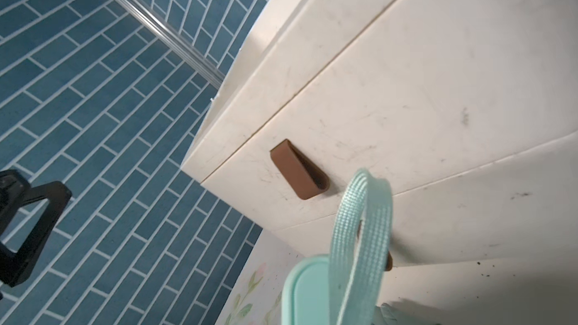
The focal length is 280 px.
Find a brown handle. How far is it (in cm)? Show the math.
Pixel: (304, 177)
Edges: (280, 143), (318, 194)
Apparent span = sqrt((318 - 280)^2 + (194 - 143)^2) = 64 px
True span: about 3.6 cm
Distance from the camera = focal length * true span / apparent span = 280 * 3.6 / 64 = 15.8 cm
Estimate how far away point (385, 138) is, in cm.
13.6
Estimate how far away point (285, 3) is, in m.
0.303
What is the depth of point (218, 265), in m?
0.760
